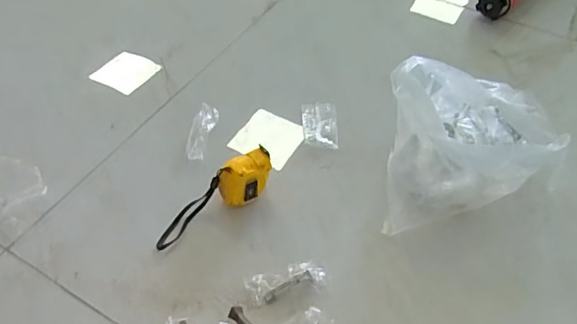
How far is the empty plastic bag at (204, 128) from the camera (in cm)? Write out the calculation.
Edge pixels: (211, 106), (190, 160)
Actual span ≈ 8.5 cm
Apparent span = √((211 - 190)² + (160 - 106)²) = 58 px
Focal length ≈ 490 px
Depth = focal length · actual span / apparent span = 490 · 8.5 / 58 = 71.8 cm
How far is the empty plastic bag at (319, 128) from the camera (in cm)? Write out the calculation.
Edge pixels: (320, 102), (320, 147)
Actual span ≈ 6.7 cm
Apparent span = 147 - 102 = 45 px
Depth = focal length · actual span / apparent span = 490 · 6.7 / 45 = 73.0 cm
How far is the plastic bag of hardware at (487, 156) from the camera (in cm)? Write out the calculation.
Edge pixels: (394, 142), (569, 142)
Actual span ≈ 22.5 cm
Apparent span = 569 - 394 = 175 px
Depth = focal length · actual span / apparent span = 490 · 22.5 / 175 = 63.0 cm
